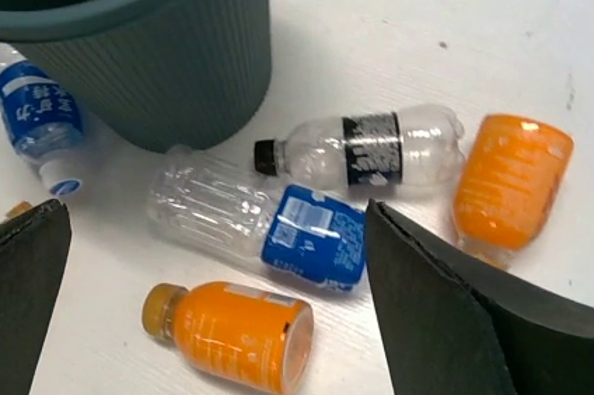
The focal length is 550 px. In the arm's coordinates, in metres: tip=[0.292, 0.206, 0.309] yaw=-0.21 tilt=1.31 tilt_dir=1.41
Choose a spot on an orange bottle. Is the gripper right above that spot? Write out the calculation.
Orange bottle: at (245, 335)
Where the gripper would land: (284, 321)
Error right in the picture ≈ -0.025 m
Error up in the picture ≈ -0.008 m
Picture right, in the arm's axes = (cos(yaw), sin(yaw)) = (cos(-0.21), sin(-0.21)) = (0.978, -0.208)
Picture up, in the arm's axes = (-sin(yaw), cos(yaw)) = (0.208, 0.978)
Move = error right · picture right + error up · picture up = -0.025 · (0.978, -0.208) + (-0.008) · (0.208, 0.978) = (-0.026, -0.003) m
Goal = tip + move = (0.292, 0.206) + (-0.026, -0.003) = (0.266, 0.203) m
Length of the move = √((-0.026)² + (-0.003)²) = 0.026 m
Lined up (within 0.02 m)? 0.026 ≥ 0.02, so no
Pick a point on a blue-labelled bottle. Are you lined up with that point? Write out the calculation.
Blue-labelled bottle: at (230, 212)
Where the gripper would land: (284, 321)
Error right in the picture ≈ -0.038 m
Error up in the picture ≈ 0.079 m
Picture right, in the arm's axes = (cos(yaw), sin(yaw)) = (cos(-0.21), sin(-0.21)) = (0.978, -0.208)
Picture up, in the arm's axes = (-sin(yaw), cos(yaw)) = (0.208, 0.978)
Move = error right · picture right + error up · picture up = -0.038 · (0.978, -0.208) + 0.079 · (0.208, 0.978) = (-0.021, 0.085) m
Goal = tip + move = (0.292, 0.206) + (-0.021, 0.085) = (0.271, 0.291) m
Length of the move = √((-0.021)² + 0.085²) = 0.088 m
Lined up (within 0.02 m)? 0.088 ≥ 0.02, so no
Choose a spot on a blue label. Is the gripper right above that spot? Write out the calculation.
Blue label: at (314, 240)
Where the gripper would land: (284, 321)
Error right in the picture ≈ 0.021 m
Error up in the picture ≈ 0.055 m
Picture right, in the arm's axes = (cos(yaw), sin(yaw)) = (cos(-0.21), sin(-0.21)) = (0.978, -0.208)
Picture up, in the arm's axes = (-sin(yaw), cos(yaw)) = (0.208, 0.978)
Move = error right · picture right + error up · picture up = 0.021 · (0.978, -0.208) + 0.055 · (0.208, 0.978) = (0.032, 0.049) m
Goal = tip + move = (0.292, 0.206) + (0.032, 0.049) = (0.324, 0.255) m
Length of the move = √(0.032² + 0.049²) = 0.059 m
Lined up (within 0.02 m)? 0.059 ≥ 0.02, so no
